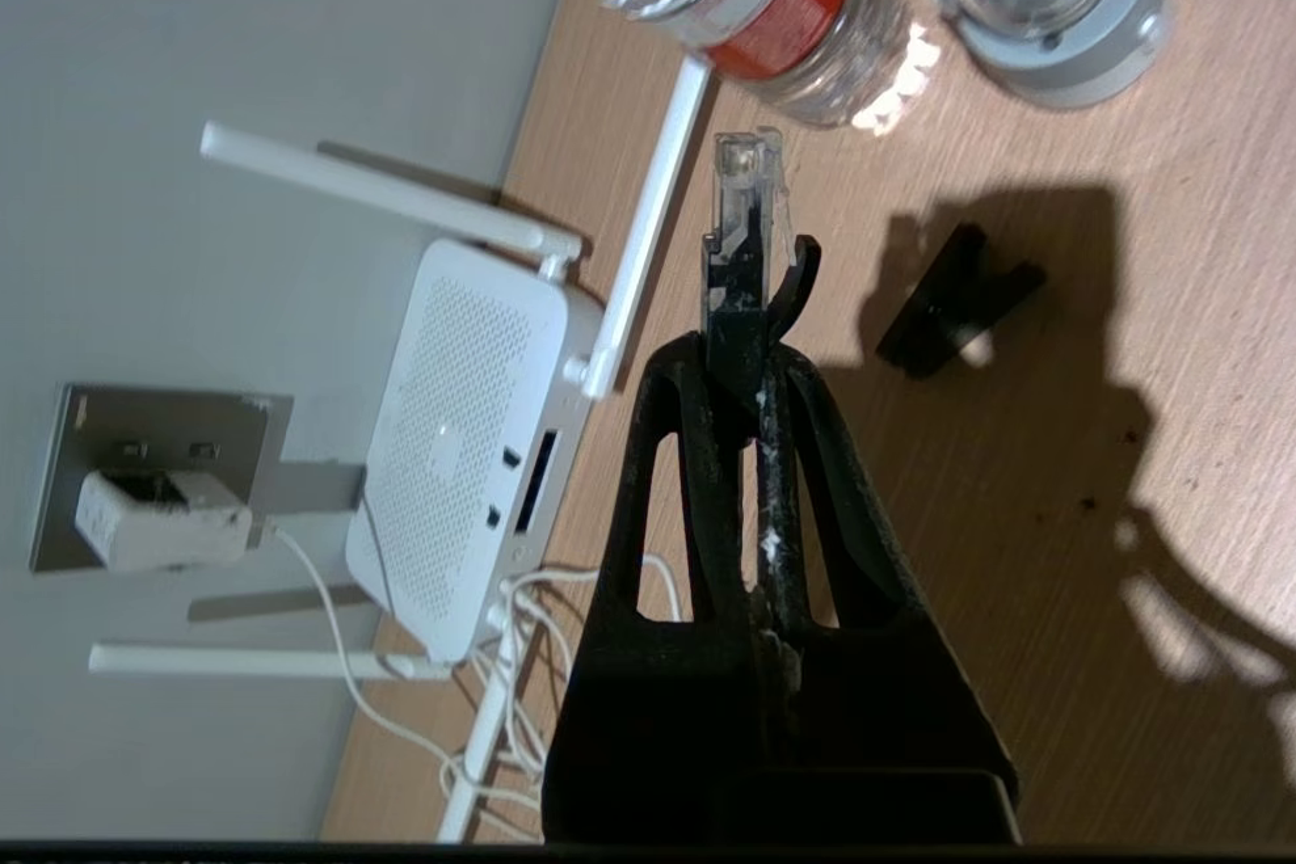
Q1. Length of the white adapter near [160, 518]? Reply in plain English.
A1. I make the white adapter near [160, 518] about 3.0 inches.

